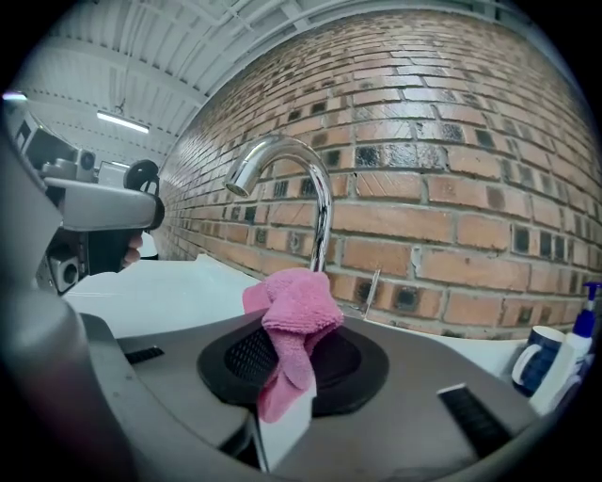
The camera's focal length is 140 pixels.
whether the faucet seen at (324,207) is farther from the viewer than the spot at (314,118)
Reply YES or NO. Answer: NO
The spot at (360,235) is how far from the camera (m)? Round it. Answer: Roughly 0.23 metres
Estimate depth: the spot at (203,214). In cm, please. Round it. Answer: Roughly 56 centimetres
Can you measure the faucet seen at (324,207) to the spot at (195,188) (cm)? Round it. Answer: Roughly 82 centimetres
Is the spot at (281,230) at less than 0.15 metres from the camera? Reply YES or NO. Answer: NO
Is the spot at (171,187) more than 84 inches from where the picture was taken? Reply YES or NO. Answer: NO
